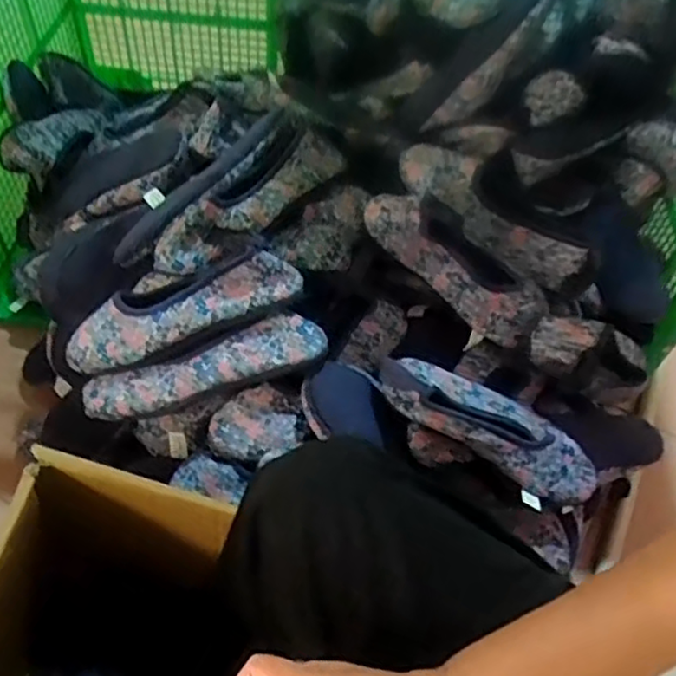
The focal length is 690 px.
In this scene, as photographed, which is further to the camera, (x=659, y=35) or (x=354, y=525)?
(x=659, y=35)

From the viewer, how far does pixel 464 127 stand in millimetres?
900

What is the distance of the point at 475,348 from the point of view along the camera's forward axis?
830 mm

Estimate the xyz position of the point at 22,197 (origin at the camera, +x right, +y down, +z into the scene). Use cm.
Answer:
(-51.2, -22.9, 111.2)

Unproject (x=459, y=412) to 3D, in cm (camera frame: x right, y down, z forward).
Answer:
(12.4, 7.7, 70.4)

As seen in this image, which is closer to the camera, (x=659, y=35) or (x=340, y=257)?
(x=340, y=257)

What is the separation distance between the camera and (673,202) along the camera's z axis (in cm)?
94.7

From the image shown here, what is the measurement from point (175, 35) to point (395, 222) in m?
0.755

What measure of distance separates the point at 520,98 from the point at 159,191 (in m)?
0.472

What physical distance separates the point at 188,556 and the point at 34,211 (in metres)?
0.619

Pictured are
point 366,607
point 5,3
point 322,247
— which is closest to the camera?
point 366,607

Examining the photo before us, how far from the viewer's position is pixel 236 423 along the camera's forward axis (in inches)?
28.83

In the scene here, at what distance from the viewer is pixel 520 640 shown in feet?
1.223

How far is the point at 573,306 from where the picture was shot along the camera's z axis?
3.050 feet

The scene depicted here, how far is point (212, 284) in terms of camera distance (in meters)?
0.714

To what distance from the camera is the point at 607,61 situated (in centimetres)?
86.4

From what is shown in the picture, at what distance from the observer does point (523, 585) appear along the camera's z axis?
0.492 m

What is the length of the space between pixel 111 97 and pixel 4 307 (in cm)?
42.0

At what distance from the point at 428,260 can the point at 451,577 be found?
1.346 feet

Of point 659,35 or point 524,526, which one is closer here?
point 524,526

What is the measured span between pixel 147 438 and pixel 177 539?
15.7cm

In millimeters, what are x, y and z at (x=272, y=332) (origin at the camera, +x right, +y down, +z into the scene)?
(-69, -6, 726)

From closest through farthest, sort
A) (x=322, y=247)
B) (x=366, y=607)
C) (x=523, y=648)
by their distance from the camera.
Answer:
1. (x=523, y=648)
2. (x=366, y=607)
3. (x=322, y=247)
